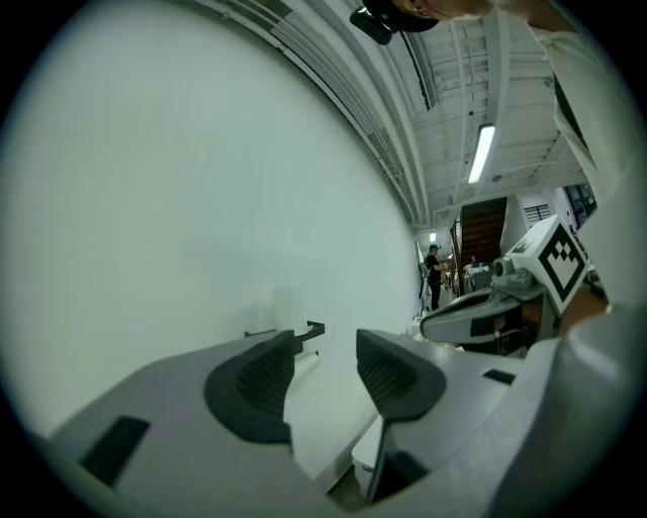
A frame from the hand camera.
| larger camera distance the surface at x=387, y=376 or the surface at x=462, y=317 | the surface at x=462, y=317 |
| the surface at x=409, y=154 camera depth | 137 centimeters |
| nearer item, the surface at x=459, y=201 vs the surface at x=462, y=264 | the surface at x=459, y=201 |
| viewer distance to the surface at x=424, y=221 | 311 centimeters |
